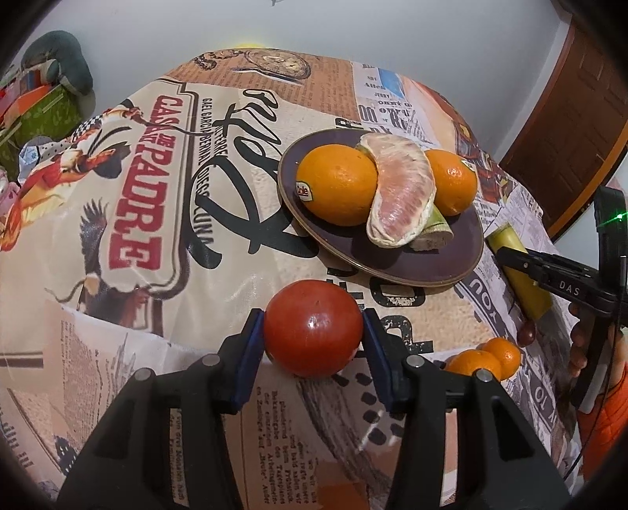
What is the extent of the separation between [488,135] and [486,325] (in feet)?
6.920

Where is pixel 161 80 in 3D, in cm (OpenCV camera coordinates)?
(-21.8, -24.6, 22.3)

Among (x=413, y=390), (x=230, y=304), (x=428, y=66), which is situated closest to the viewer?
(x=413, y=390)

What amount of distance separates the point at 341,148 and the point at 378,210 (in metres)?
0.056

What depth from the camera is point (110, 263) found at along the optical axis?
0.364ft

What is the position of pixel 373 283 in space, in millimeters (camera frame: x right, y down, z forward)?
(39, 20, 155)

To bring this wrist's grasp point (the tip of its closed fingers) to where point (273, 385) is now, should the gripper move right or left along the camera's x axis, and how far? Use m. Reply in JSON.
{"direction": "left", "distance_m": 0.021}

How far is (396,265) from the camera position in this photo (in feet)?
0.503

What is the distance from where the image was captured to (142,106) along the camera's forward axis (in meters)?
0.189

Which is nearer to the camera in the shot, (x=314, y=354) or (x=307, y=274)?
(x=314, y=354)

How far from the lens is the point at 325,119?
301mm

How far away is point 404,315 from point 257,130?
222 mm

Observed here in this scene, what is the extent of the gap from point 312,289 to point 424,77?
1.551 metres

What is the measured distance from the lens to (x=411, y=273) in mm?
148

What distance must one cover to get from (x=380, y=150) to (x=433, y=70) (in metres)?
1.465

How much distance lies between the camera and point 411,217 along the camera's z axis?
0.127 meters

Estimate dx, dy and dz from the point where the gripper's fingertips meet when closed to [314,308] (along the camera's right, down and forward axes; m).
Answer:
(0.000, -0.012, -0.031)

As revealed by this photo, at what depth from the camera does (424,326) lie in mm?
142

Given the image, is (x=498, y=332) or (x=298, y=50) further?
(x=298, y=50)

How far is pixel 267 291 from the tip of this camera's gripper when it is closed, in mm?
30

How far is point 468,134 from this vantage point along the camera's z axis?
1.326 ft

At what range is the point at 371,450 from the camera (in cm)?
9.3

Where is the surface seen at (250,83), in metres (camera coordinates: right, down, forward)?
(-0.093, -0.247, 0.280)

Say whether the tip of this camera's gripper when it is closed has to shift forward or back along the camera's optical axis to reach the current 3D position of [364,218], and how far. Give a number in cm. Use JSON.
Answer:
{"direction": "forward", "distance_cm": 2.6}

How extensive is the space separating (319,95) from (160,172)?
0.965 ft

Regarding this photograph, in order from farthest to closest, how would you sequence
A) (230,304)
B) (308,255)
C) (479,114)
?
(479,114)
(308,255)
(230,304)

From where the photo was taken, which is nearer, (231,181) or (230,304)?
(230,304)
